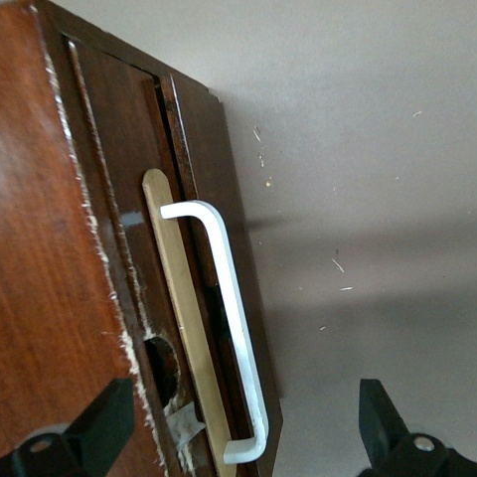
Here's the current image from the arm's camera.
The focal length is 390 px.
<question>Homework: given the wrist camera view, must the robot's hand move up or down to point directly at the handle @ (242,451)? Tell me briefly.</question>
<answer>The gripper should go down.</answer>
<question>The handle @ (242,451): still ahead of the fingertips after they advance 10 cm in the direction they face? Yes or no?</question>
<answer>no</answer>
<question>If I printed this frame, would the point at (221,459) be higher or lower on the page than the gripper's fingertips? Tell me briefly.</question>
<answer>In the frame, the point at (221,459) appears lower than the gripper's fingertips.</answer>
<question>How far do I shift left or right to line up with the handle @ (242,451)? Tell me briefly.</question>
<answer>Maybe 0.7 cm to the left.</answer>
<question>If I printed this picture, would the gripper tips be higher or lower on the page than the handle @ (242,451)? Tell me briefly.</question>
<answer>The gripper tips are higher in the picture.</answer>
